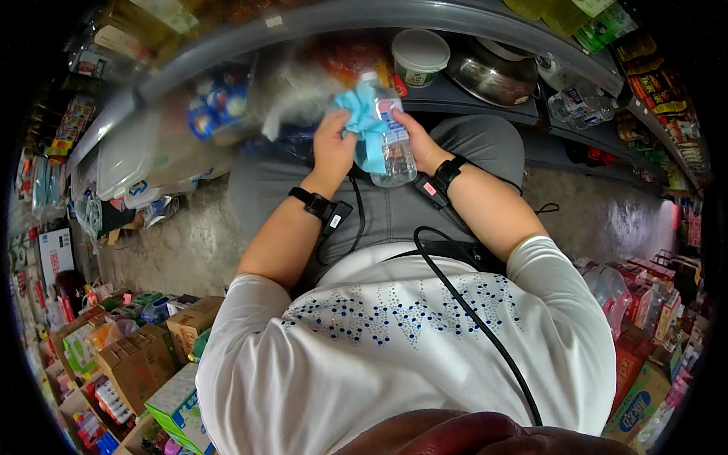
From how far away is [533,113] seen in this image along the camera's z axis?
1.517ft

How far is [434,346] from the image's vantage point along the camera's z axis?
0.194 m

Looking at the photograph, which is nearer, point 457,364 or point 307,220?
point 457,364

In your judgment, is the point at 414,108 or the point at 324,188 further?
the point at 414,108

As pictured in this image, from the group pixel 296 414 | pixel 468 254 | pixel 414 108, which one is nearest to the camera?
pixel 296 414

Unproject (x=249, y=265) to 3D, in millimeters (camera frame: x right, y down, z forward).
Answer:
(-218, 45, 400)

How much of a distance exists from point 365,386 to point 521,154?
0.557 m

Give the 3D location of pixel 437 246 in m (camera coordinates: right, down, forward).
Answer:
(0.128, 0.009, 0.401)

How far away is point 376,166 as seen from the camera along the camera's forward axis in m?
0.393

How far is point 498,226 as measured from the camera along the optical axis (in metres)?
0.362

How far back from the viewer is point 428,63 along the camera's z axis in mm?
367

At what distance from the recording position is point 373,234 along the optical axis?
45.8cm

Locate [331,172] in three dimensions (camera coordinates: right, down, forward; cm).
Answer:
(-5.9, -12.0, 39.2)

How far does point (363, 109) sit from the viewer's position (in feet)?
1.099

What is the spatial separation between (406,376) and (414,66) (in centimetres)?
51.6

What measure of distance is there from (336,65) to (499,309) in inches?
22.63

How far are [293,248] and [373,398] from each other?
0.309 m

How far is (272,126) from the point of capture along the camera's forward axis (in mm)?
447

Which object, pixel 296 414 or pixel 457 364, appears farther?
pixel 457 364

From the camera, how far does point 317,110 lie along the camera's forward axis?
1.558 ft

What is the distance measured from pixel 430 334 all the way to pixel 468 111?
1.796 feet

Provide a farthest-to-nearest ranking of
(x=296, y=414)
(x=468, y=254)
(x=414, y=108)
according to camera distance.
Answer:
(x=414, y=108) → (x=468, y=254) → (x=296, y=414)

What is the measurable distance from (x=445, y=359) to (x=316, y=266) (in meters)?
0.327
